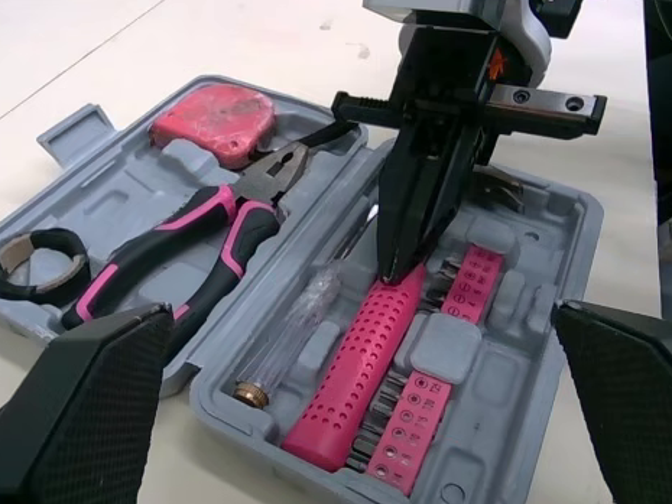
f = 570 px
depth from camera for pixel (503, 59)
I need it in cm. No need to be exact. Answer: About 22 cm.
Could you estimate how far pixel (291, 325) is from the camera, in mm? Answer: About 232 mm.
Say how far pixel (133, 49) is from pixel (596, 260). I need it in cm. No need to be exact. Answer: About 35 cm.
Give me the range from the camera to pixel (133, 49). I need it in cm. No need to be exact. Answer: About 43 cm.
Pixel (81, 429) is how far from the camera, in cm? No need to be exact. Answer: About 6 cm.
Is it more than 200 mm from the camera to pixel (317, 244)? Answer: Yes.
